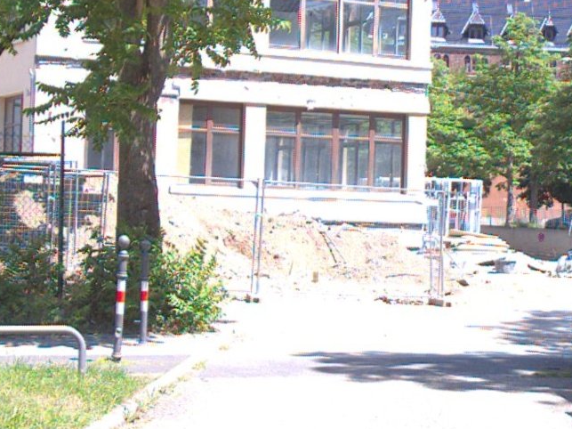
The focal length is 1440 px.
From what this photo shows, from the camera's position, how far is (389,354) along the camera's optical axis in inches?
648

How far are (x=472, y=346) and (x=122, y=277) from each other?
15.3 feet

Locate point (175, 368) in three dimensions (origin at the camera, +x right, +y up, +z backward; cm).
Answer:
(-104, -139, -1368)

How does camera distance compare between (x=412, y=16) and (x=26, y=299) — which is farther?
(x=412, y=16)

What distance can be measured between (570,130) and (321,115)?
543 inches

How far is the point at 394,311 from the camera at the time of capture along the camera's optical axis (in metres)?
24.8

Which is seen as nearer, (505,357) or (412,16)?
(505,357)

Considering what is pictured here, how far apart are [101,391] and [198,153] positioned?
3904cm

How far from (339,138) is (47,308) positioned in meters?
31.8

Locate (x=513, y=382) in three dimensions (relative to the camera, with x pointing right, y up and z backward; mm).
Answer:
(2170, -1523, -13658)

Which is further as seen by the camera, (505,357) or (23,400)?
(505,357)

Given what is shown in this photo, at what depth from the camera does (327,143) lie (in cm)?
5306

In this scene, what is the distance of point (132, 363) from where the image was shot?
13927mm

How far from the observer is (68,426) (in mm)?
9233

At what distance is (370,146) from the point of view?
154 feet

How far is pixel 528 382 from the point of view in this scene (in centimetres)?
1370

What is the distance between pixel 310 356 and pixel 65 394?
18.0ft

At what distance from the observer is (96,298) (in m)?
16.1

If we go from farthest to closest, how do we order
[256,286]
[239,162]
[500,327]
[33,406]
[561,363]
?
[239,162], [256,286], [500,327], [561,363], [33,406]

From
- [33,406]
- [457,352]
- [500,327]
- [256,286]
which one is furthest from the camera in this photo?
[256,286]

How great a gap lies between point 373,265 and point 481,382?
2106cm

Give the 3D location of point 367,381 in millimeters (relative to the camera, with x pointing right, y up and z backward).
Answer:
(760, -1471, -13275)

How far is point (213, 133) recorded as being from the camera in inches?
1769
